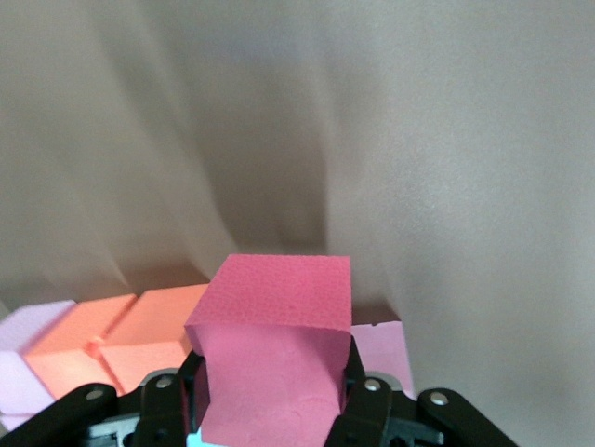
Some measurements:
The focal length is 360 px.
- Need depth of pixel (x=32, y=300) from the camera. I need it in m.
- 0.310 m.
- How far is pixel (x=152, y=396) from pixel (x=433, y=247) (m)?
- 0.183 m.
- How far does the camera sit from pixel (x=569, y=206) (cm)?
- 20.7 cm.
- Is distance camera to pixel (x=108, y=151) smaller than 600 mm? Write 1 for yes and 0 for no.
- 1
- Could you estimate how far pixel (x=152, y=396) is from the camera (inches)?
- 4.2 in.
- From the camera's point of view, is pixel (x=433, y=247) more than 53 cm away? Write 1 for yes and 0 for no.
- 0
